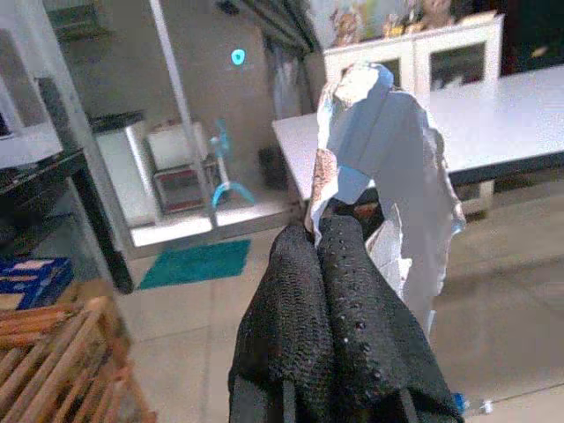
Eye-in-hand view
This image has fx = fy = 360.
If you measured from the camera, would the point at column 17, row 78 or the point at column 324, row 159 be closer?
the point at column 324, row 159
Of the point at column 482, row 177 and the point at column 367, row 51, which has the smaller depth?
the point at column 482, row 177
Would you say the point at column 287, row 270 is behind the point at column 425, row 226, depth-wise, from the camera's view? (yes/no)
no
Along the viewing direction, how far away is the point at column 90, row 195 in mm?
around 1425 mm
